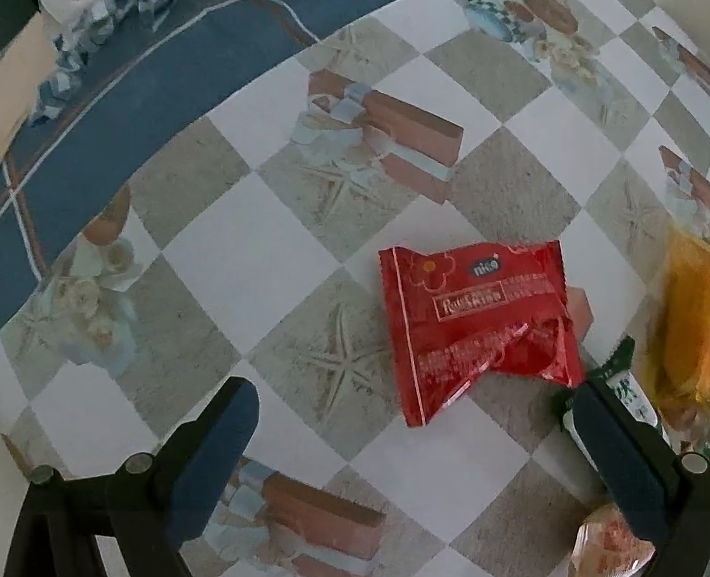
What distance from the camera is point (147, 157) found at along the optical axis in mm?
186

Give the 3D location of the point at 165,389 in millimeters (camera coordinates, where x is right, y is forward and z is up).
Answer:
(-92, 167, -48)

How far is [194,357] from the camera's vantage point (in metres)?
0.170

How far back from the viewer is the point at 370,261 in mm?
182

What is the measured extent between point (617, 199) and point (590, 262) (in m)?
0.051

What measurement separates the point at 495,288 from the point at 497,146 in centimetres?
9.8

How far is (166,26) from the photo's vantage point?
20.2 centimetres

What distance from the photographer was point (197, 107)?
192 mm

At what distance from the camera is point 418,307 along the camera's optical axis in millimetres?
152

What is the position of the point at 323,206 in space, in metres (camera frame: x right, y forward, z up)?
(-0.016, 0.185, 0.039)

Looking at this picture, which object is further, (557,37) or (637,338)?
(557,37)

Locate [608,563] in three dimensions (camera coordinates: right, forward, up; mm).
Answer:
(113, 122, -136)

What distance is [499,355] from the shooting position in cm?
15.2

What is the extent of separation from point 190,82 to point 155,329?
0.141 metres

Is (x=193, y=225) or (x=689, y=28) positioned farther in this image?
(x=689, y=28)

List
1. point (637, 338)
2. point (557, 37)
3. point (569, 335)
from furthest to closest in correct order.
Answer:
point (557, 37) > point (637, 338) > point (569, 335)

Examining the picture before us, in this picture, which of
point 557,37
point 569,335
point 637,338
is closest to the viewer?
point 569,335

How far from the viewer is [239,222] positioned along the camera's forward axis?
0.596 ft

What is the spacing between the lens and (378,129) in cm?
19.4

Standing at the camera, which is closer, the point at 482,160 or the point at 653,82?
the point at 482,160

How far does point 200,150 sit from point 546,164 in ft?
0.629

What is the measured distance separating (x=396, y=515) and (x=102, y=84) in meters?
0.305

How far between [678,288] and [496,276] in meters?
0.135
